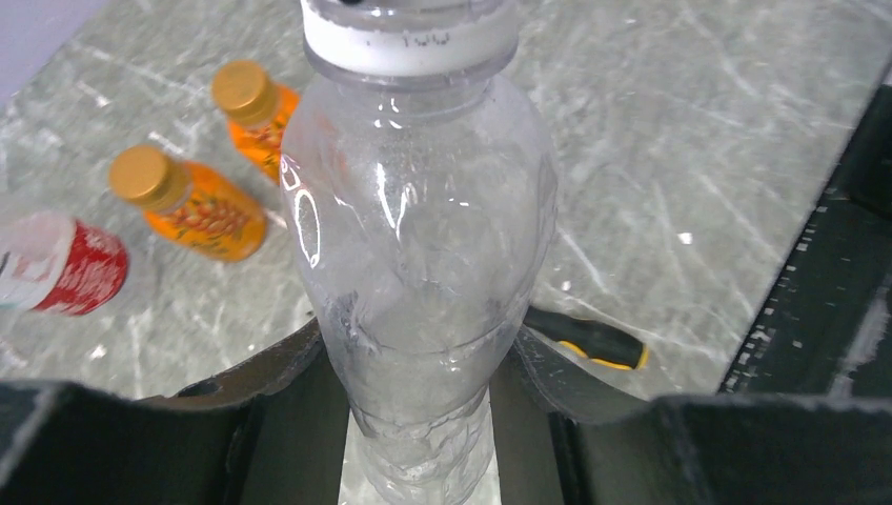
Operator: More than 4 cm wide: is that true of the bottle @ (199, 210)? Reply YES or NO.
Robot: YES
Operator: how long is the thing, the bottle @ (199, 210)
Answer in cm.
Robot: Around 12.1 cm long.
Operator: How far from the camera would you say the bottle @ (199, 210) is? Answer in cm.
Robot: Around 32.0 cm.
